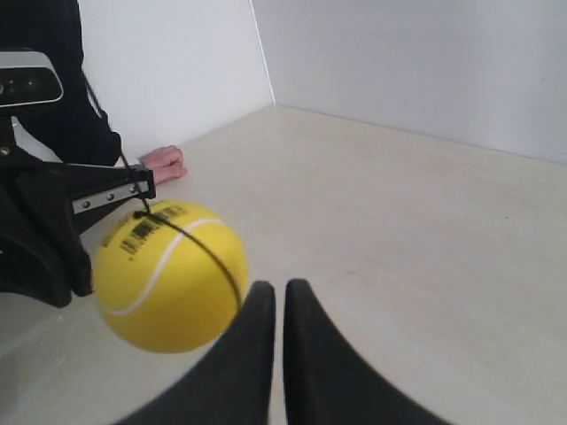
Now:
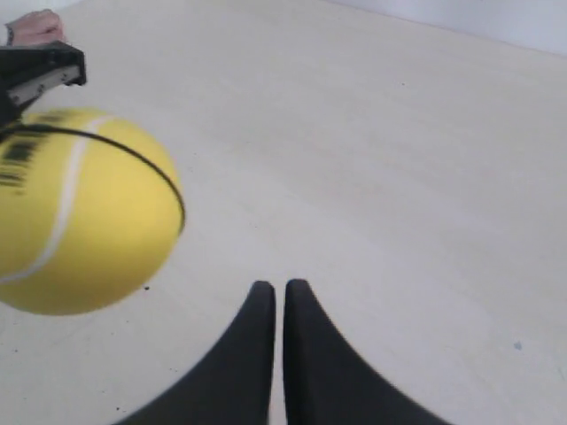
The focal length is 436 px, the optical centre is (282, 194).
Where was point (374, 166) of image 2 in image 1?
[482, 303]
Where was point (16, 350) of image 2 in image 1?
out of view
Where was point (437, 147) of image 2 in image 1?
[550, 285]
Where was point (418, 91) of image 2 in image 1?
[522, 224]
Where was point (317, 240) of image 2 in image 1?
[427, 383]
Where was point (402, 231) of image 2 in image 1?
[521, 380]
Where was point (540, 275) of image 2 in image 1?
out of view
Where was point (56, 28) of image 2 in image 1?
[177, 161]
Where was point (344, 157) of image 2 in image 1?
[448, 291]
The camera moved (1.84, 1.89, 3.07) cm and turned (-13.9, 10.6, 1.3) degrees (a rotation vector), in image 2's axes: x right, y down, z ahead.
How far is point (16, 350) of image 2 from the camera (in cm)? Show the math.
Same point in image 1: out of view, so can't triangulate
Depth ≈ 30.7 cm
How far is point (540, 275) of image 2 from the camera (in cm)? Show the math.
Same point in image 1: out of view, so can't triangulate
Depth ≈ 29.8 cm
